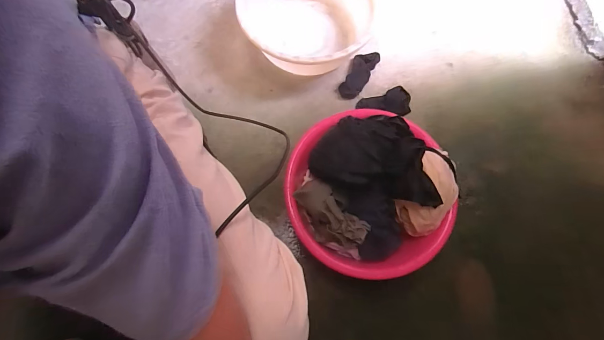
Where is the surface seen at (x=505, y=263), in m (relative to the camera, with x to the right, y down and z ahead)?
(0.480, 0.221, 0.728)

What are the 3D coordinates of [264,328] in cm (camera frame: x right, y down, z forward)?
(-3.4, 14.3, 28.0)

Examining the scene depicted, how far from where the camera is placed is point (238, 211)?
0.323 meters

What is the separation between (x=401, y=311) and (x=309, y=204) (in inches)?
13.59

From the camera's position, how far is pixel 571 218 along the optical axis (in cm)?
77.7

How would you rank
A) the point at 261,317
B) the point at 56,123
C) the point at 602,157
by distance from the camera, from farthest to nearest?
the point at 602,157, the point at 261,317, the point at 56,123

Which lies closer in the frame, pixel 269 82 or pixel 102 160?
pixel 102 160

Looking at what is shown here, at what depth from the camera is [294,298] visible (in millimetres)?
313

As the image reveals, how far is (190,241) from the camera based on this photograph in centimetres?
18.6

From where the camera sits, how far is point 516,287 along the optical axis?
71.3 centimetres

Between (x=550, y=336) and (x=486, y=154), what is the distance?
1.412 ft

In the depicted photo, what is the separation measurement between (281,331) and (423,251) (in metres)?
0.409

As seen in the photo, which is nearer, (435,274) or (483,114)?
(435,274)

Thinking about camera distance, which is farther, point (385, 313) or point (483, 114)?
point (483, 114)

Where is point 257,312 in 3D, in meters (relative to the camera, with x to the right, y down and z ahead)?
(-0.041, 0.130, 0.282)

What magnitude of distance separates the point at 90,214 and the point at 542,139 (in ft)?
3.296

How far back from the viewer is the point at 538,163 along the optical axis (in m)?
0.796

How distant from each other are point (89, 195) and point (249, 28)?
0.723 metres

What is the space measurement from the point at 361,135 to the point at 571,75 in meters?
0.763

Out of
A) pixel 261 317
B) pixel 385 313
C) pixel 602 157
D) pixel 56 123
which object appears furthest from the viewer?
pixel 602 157

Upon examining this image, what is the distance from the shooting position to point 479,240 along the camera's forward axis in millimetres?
745

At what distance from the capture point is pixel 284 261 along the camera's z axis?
0.339 meters

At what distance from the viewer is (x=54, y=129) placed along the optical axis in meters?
0.099
